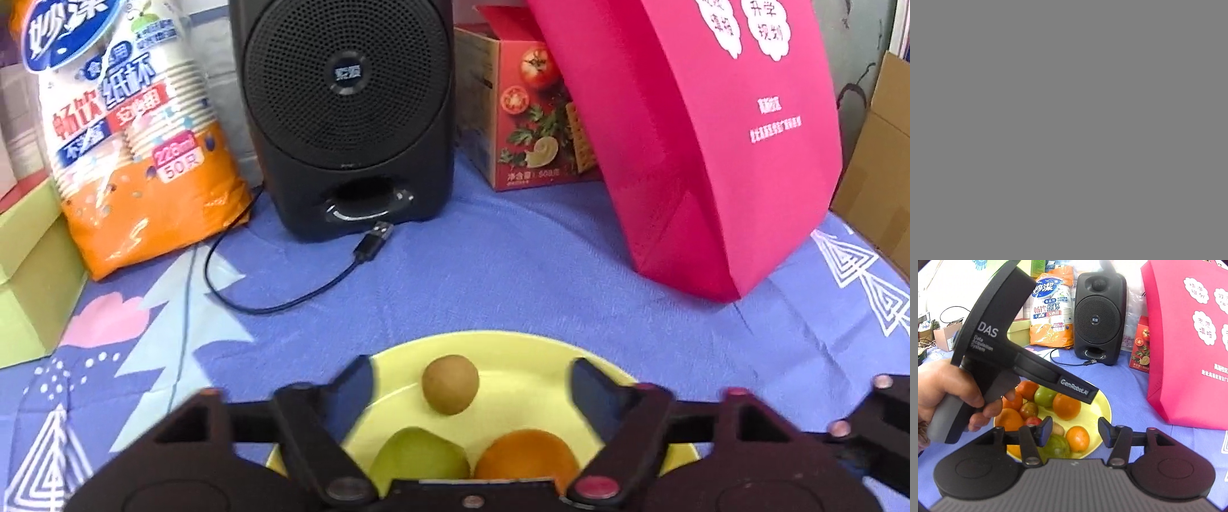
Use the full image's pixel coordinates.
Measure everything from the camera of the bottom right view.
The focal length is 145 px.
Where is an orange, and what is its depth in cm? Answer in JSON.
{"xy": [1066, 407], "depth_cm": 19.8}
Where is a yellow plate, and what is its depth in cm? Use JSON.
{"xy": [1102, 407], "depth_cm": 22.6}
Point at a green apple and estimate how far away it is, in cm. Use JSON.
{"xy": [1044, 395], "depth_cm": 21.9}
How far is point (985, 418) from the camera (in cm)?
11.9
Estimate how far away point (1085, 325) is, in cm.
32.2
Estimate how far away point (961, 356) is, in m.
0.07
